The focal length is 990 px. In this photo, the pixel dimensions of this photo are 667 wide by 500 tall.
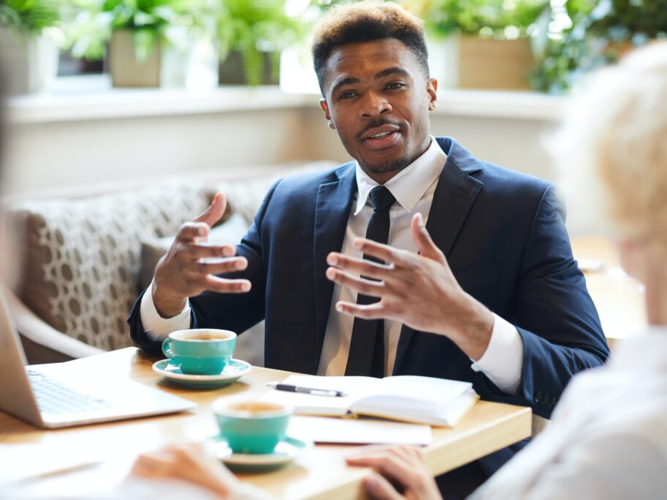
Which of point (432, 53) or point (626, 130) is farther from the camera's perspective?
point (432, 53)

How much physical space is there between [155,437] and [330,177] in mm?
998

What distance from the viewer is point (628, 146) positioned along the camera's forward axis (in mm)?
1006

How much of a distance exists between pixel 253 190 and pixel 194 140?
52 centimetres

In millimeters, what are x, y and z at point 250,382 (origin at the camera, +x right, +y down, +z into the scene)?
(-137, 219, 1649)

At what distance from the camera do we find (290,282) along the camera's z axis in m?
2.11

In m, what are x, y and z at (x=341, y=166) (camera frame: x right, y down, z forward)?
(0.02, -0.19, 2.31)

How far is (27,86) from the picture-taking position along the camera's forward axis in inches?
131

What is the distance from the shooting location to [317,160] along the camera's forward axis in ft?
14.6

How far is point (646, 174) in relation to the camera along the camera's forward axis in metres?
0.99

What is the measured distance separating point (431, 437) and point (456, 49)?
299cm

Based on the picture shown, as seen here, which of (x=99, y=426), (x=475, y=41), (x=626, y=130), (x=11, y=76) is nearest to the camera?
(x=11, y=76)

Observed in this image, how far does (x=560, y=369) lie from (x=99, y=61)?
2.68 m

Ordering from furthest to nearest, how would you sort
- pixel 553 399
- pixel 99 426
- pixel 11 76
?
pixel 553 399, pixel 99 426, pixel 11 76

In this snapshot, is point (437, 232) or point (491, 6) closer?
point (437, 232)

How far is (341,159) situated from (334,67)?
2.15 meters

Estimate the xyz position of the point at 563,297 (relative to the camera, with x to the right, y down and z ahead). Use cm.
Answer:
(43, 9, 184)

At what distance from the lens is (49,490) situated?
3.84ft

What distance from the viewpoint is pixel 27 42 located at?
332cm

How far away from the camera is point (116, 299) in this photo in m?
2.91

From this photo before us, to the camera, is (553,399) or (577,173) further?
(553,399)

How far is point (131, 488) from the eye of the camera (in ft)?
3.60

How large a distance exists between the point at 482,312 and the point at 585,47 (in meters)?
2.43
